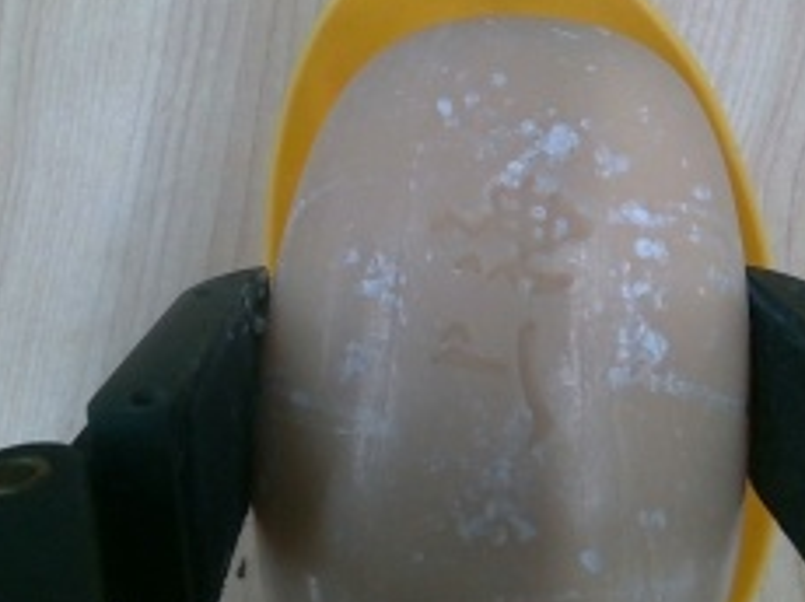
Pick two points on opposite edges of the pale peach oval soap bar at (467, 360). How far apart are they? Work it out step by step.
Physical size: about 5.2 cm
Endpoints: (267, 360), (743, 360)
Size in the image = 743 - 267 = 476 px
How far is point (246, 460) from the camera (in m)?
0.082
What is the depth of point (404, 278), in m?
0.076
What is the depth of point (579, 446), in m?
0.072
